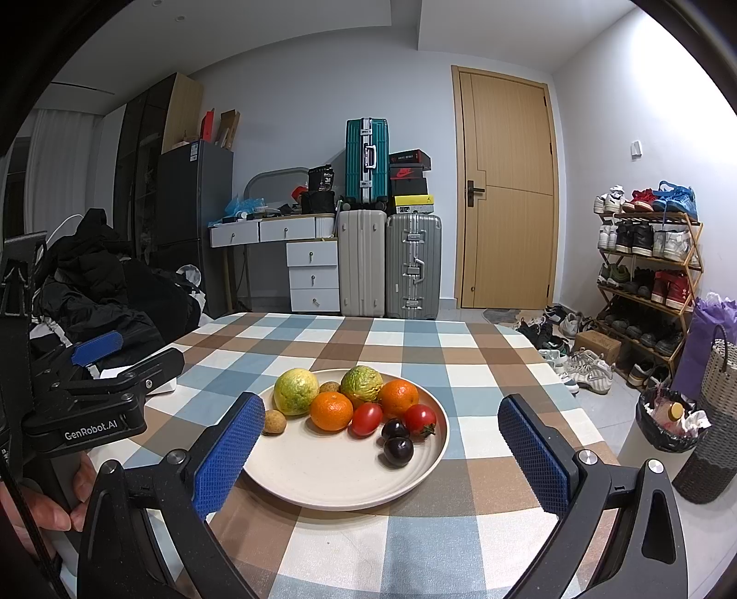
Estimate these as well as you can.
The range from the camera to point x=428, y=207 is 1.782 m.
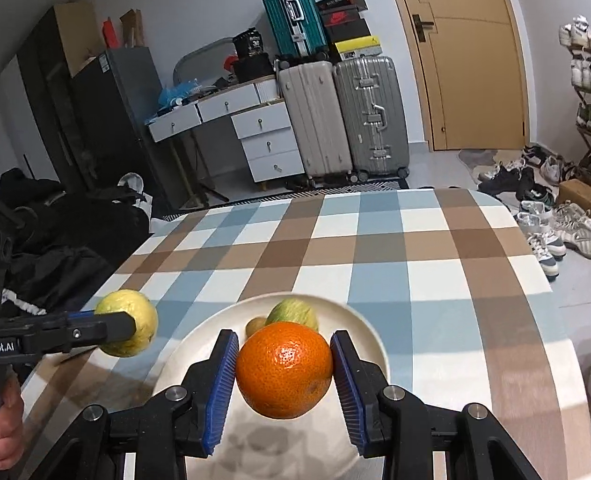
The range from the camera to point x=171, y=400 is 0.069 m.
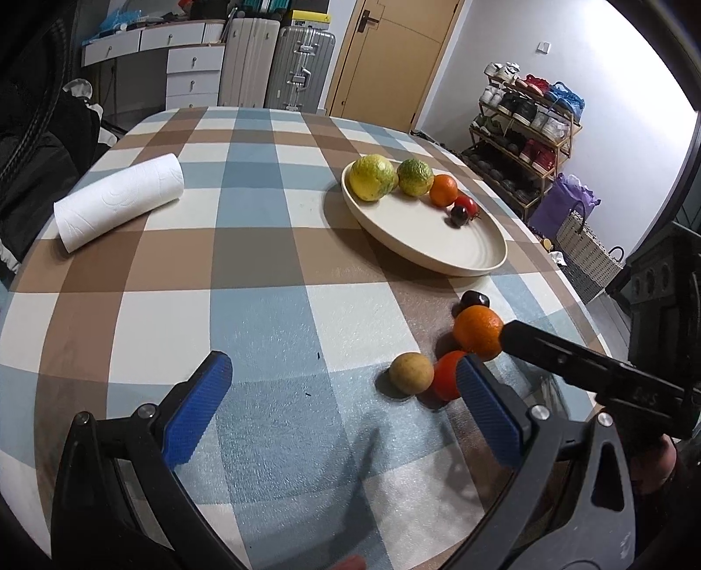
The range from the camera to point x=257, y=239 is 0.206 m.
